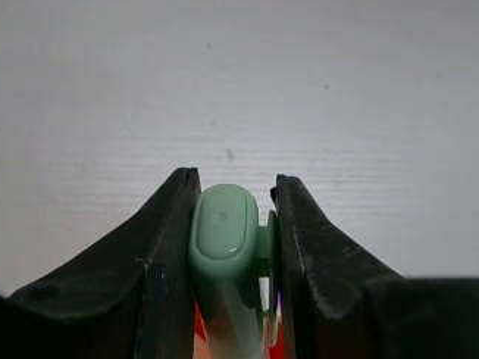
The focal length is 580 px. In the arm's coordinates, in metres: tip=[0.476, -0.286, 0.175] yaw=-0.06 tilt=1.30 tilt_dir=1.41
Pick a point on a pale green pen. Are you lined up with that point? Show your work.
Pale green pen: at (228, 334)
Going straight down, the gripper lands at: (151, 268)
Gap right in the image: about -0.006 m (measured in the arm's xy plane; from this camera angle, the point appears right of the landing spot)
Gap up in the image: about -0.037 m
Image right, in the arm's axes = (cos(yaw), sin(yaw)) = (cos(-0.06), sin(-0.06)) = (0.998, -0.060)
Image up, in the arm's axes = (-sin(yaw), cos(yaw)) = (0.060, 0.998)
Move = gap right * image right + gap up * image up = -0.006 * (0.998, -0.060) + (-0.037) * (0.060, 0.998) = (-0.008, -0.037) m
New position = tip + move = (0.476, -0.286) + (-0.008, -0.037) = (0.468, -0.323) m
Length of the move = sqrt((-0.008)^2 + (-0.037)^2) = 0.038 m
Lined up (within 0.02 m)? 0.038 >= 0.02, so no
